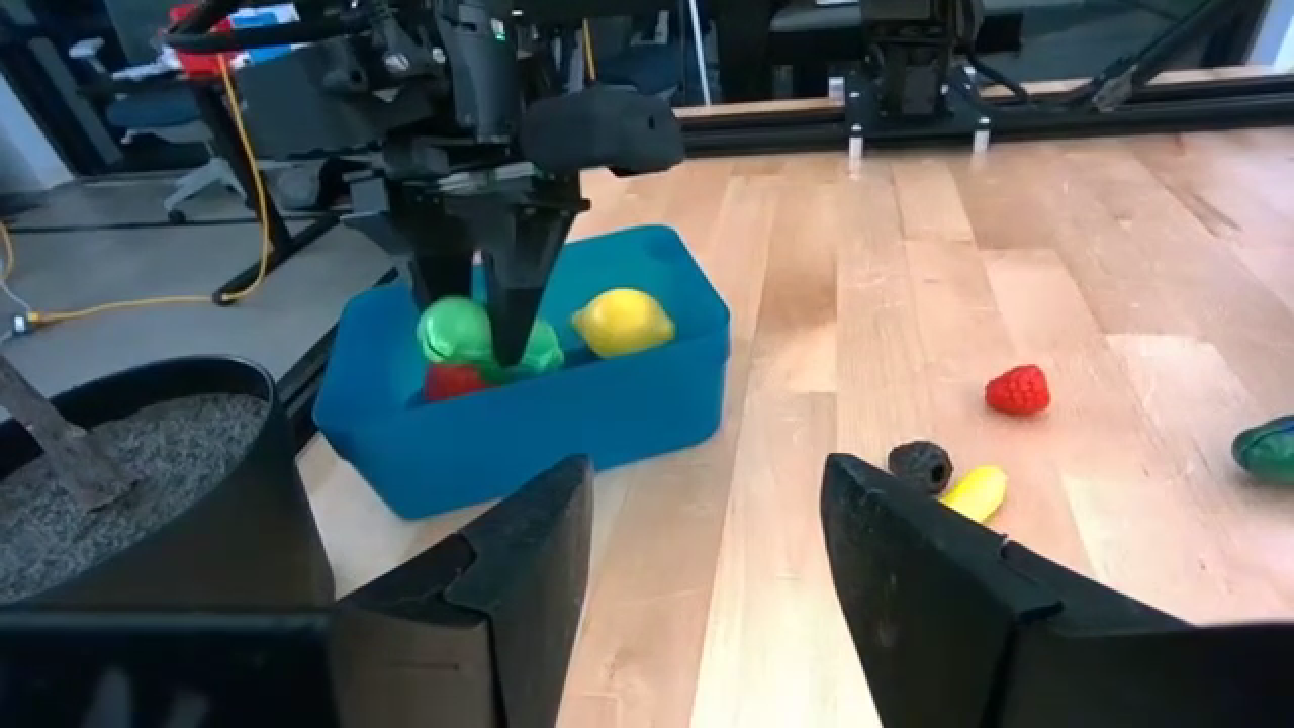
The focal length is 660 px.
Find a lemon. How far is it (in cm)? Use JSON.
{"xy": [621, 322], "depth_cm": 33.1}
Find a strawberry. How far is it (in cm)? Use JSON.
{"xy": [1018, 395], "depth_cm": 30.2}
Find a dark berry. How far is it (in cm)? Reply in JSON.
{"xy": [918, 458], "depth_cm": 27.2}
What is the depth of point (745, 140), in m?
0.635
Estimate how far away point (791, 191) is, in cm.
55.2
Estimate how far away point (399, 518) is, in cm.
30.9
